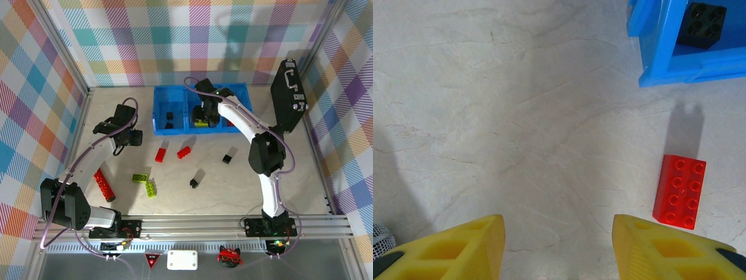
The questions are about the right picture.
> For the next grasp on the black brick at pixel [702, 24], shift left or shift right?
right
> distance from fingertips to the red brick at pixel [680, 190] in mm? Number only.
159
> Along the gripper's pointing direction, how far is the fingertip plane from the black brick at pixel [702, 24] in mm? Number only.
166
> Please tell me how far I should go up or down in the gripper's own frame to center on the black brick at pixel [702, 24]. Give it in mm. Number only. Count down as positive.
-77
